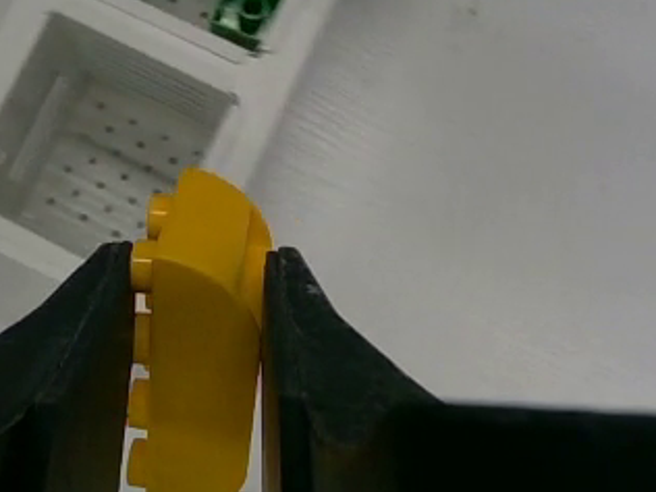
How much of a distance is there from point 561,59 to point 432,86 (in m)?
0.069

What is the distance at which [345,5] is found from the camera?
0.419m

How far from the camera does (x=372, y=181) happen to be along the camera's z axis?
0.416 m

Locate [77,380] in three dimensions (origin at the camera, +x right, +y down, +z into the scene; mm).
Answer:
(-28, 15, 89)

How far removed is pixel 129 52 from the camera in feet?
0.928

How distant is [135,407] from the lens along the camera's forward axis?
0.137m

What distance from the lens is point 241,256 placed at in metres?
0.138

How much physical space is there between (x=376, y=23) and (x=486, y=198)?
0.106 meters

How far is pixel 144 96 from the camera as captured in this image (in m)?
0.363

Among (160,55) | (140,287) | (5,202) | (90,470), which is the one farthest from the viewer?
(5,202)

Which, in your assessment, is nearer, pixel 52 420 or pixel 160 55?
pixel 52 420

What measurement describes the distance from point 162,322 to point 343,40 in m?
0.311

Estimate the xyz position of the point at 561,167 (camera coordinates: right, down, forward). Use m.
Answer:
(0.118, -0.041, 0.430)

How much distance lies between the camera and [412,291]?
1.367ft

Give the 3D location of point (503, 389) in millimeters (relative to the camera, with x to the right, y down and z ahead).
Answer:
(85, 69, 421)

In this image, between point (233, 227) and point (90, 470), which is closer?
point (90, 470)

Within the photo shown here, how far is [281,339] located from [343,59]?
334mm

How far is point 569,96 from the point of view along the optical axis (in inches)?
17.01

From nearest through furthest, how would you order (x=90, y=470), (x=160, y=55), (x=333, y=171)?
1. (x=90, y=470)
2. (x=160, y=55)
3. (x=333, y=171)

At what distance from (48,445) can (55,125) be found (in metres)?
0.302

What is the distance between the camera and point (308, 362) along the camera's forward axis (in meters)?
0.094

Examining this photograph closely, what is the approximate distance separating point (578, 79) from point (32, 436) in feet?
1.337

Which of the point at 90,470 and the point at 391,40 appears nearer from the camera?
the point at 90,470
